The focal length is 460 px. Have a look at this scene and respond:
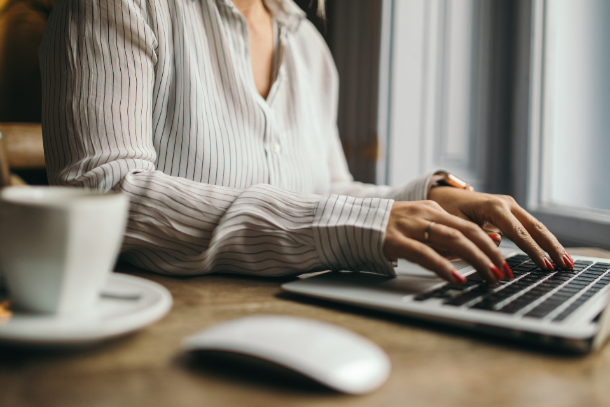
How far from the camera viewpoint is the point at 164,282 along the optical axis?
48 centimetres

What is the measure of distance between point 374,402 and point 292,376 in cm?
5

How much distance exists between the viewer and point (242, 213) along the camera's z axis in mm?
510

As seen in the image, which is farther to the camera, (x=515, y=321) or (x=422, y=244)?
(x=422, y=244)

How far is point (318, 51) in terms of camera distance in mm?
1164

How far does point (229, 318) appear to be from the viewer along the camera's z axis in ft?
1.20

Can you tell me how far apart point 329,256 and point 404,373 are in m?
0.22

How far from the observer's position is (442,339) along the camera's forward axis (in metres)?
0.33

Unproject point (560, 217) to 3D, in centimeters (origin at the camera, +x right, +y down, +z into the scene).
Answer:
(73, 4, 130)

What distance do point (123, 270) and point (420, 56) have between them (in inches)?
53.5

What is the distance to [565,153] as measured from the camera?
1.39 metres

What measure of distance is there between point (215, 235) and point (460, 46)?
1396 millimetres

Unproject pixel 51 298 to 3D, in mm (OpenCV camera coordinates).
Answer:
(-154, 58, 282)

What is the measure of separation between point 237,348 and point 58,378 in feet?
0.32

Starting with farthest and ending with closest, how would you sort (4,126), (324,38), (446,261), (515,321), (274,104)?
(324,38)
(4,126)
(274,104)
(446,261)
(515,321)

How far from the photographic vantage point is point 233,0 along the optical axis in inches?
35.5

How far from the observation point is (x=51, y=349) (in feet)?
0.91

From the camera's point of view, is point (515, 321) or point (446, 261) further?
point (446, 261)

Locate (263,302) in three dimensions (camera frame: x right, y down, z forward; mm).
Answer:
(-37, 89, 414)

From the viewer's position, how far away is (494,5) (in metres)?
1.56

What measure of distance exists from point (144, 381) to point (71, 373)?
42 millimetres

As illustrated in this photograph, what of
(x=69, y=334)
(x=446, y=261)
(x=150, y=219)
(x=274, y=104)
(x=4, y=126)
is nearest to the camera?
(x=69, y=334)

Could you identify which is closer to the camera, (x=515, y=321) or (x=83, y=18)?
(x=515, y=321)
